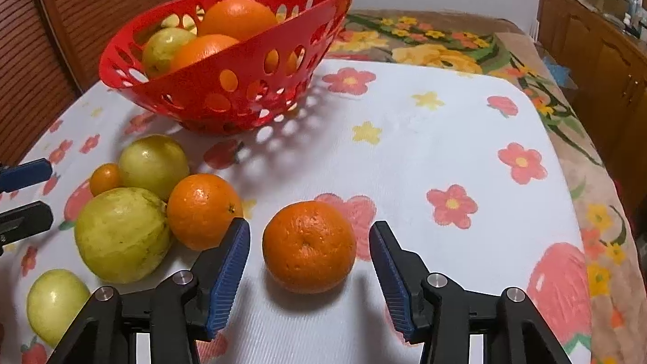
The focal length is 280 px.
In reality, the orange is 4.5 cm wide.
In camera coordinates, the orange has a depth of 11.7 cm.
